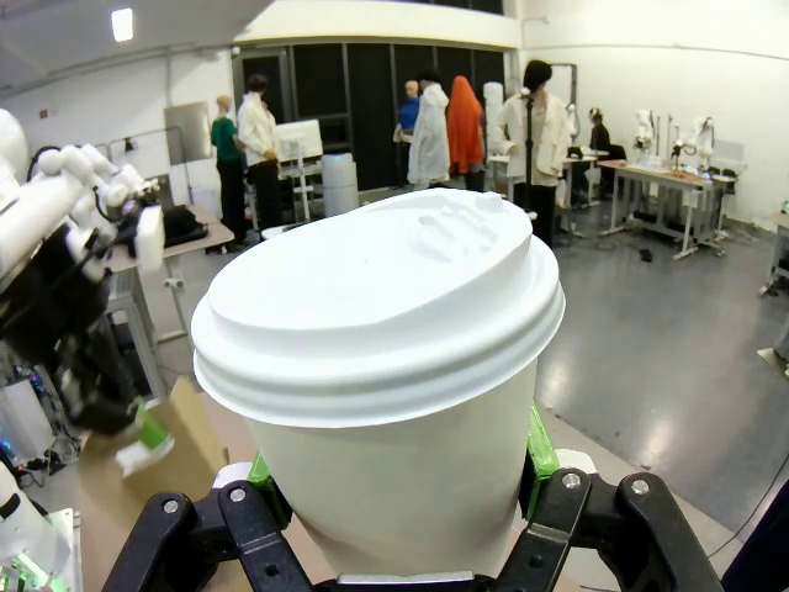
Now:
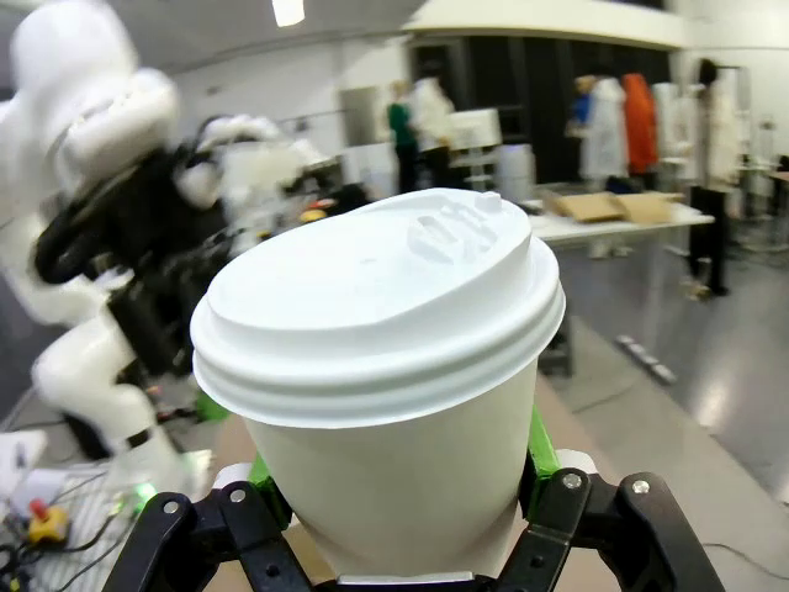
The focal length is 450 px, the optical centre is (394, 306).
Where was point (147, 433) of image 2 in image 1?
[17, 497]
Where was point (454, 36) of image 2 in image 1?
[282, 46]
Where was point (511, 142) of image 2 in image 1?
[332, 152]
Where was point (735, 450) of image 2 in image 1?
[586, 427]
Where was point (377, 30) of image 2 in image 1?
[208, 43]
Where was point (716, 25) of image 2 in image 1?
[548, 25]
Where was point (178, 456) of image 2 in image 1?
[44, 519]
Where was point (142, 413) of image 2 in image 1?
[7, 478]
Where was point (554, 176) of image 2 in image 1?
[375, 183]
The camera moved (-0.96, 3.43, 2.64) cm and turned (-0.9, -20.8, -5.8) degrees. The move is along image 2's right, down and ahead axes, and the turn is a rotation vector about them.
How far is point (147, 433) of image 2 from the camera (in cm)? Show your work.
Match in image 1: (17, 497)
Lens distortion: too large to triangulate
Estimated depth ~ 70.3 cm
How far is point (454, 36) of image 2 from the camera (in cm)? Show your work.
Match in image 1: (282, 46)
Lens distortion: too large to triangulate
Estimated depth ~ 576.1 cm
